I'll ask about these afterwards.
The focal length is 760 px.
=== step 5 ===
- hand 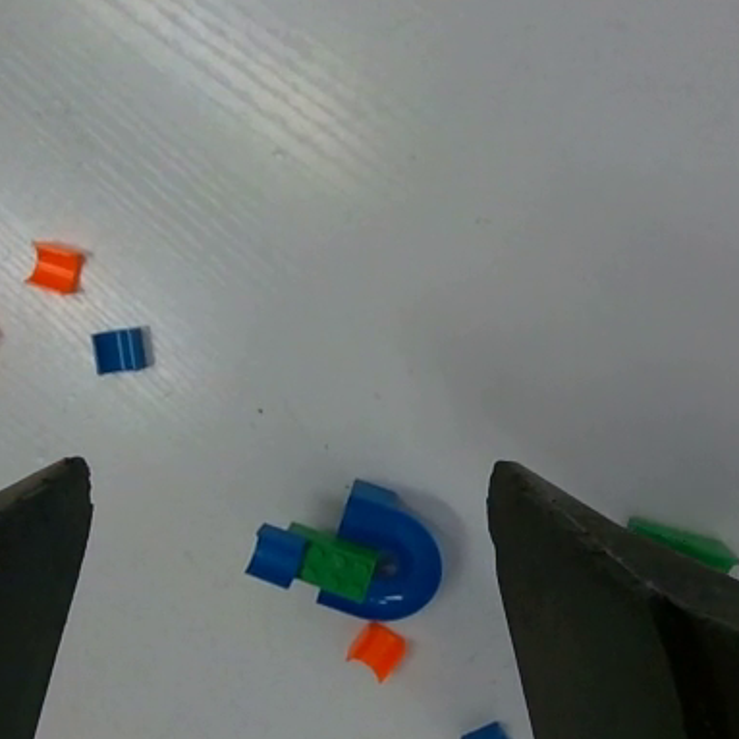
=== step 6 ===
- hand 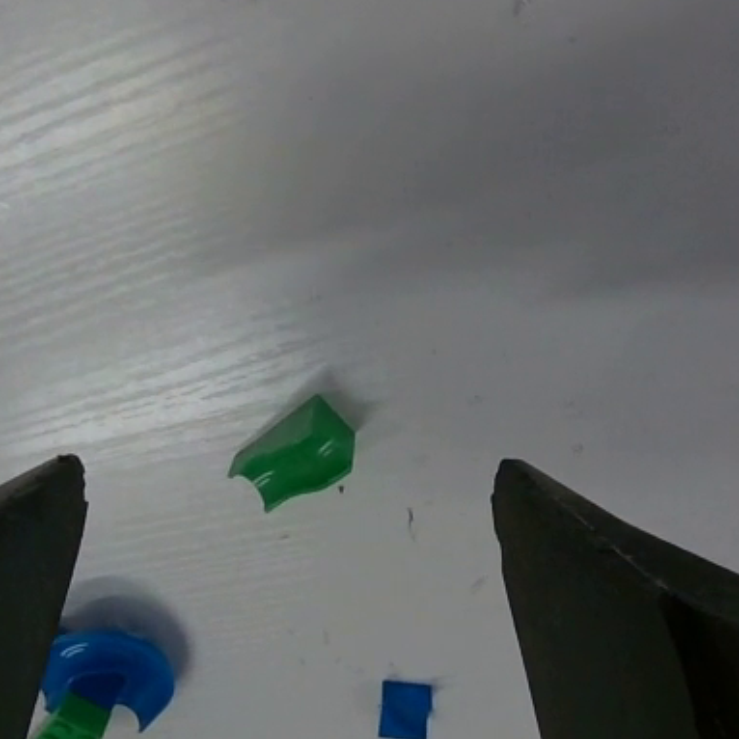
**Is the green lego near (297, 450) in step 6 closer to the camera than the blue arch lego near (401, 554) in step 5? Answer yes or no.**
yes

